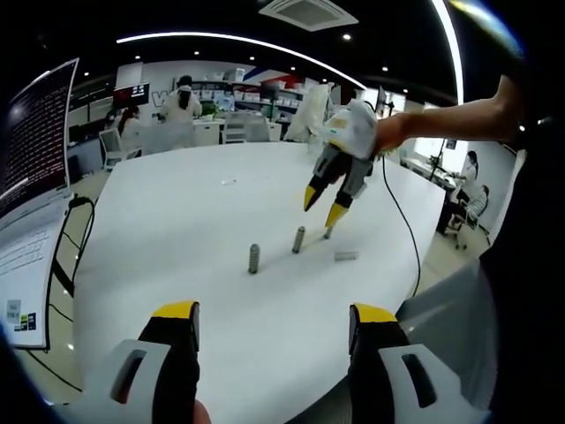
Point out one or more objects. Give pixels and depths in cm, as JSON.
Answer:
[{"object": "pins", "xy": [253, 257], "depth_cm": 28.2}]

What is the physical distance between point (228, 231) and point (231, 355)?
0.256 meters

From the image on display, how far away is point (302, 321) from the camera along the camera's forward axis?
240mm

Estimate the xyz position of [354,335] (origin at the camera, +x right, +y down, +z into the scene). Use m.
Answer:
(0.041, 0.061, 0.080)

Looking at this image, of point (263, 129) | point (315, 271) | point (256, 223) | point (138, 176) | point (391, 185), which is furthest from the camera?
point (263, 129)

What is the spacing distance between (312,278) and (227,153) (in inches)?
32.78

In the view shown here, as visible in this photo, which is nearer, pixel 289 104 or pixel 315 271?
pixel 315 271

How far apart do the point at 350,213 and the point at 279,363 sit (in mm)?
457

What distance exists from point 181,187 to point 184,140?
877mm

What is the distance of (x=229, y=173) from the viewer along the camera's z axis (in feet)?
2.210

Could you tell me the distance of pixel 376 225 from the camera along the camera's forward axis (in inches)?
19.44

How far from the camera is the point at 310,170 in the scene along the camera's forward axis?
0.829m

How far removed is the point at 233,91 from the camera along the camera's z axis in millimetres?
4508

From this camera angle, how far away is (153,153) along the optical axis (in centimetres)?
96.0

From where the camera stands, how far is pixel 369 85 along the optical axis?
14.464 ft

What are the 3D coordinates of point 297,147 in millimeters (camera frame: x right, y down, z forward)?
(139, -520, 1268)

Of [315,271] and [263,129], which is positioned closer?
[315,271]

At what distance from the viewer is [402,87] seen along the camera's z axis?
344.9cm
